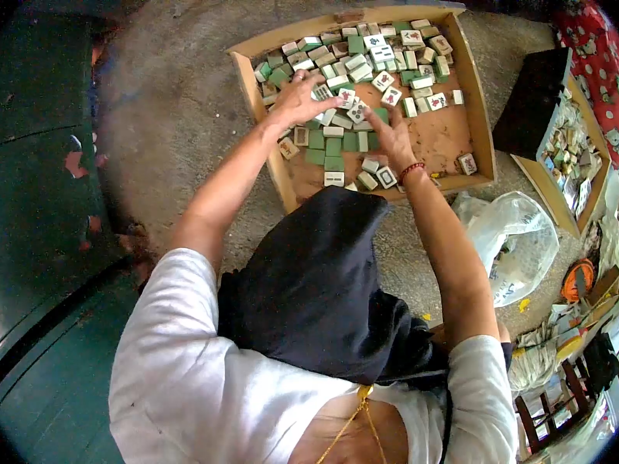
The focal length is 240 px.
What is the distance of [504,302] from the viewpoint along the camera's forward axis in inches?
14.36

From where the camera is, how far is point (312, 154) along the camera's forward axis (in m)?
0.456

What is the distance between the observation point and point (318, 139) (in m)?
0.447

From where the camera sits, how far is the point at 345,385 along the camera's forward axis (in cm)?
17.6

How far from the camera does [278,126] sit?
0.331 m

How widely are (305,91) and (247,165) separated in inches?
6.36

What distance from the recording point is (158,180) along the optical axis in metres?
0.594

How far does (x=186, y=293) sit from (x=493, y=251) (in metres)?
0.430

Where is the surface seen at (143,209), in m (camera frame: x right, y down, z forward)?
(-0.547, -0.073, 0.648)

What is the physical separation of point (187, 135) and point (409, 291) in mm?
705

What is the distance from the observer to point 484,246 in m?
0.327

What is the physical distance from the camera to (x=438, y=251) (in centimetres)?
27.9

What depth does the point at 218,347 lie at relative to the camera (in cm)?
15.5

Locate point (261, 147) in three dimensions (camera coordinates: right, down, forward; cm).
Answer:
(-6.8, -12.2, 32.3)

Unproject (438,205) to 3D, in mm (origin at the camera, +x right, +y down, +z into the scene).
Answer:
(177, -36, 293)
